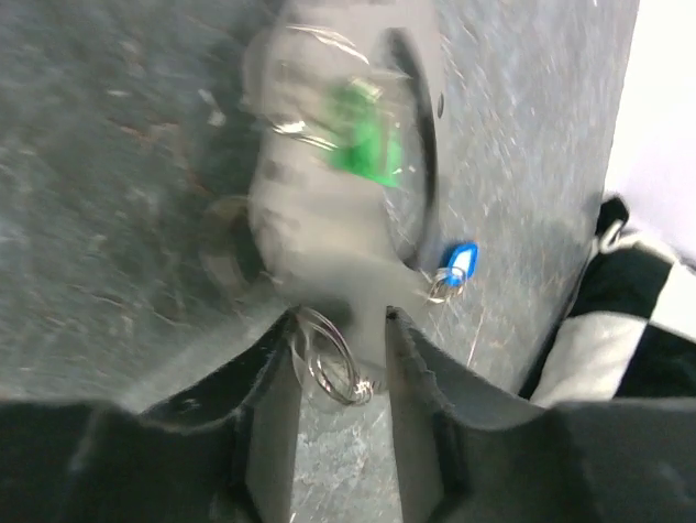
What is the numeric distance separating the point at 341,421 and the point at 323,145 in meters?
0.141

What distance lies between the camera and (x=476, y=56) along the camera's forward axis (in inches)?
8.26

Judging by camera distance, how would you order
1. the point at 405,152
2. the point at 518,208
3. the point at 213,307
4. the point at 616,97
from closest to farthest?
the point at 213,307
the point at 405,152
the point at 518,208
the point at 616,97

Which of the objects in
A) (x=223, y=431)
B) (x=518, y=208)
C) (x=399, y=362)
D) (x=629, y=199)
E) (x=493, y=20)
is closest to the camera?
(x=223, y=431)

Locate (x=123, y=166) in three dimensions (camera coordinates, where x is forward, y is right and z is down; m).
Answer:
(0.103, -0.049, -0.021)

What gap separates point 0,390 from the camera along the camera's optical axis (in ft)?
0.323

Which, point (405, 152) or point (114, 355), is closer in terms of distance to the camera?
point (114, 355)

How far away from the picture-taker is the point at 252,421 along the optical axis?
6.7 centimetres

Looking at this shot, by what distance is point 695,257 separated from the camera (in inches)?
23.19

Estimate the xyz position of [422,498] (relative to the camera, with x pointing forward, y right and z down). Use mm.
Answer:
(69, 11, 35)

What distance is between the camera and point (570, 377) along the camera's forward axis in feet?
1.750

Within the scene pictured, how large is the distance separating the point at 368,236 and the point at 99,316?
0.086 metres

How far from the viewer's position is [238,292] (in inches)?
5.64

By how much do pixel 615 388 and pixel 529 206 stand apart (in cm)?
27.4

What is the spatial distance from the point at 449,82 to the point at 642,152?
1.460 feet

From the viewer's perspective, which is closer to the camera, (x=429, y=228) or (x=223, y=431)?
(x=223, y=431)

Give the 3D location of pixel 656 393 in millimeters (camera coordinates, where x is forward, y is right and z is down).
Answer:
(492, 324, 138)

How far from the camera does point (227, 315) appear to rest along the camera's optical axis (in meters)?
0.143

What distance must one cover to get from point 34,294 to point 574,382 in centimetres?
54.8

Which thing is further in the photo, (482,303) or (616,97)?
(616,97)

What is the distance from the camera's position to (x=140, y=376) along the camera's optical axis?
0.125 meters

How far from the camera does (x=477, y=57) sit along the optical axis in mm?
211

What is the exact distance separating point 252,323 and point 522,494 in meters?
0.123
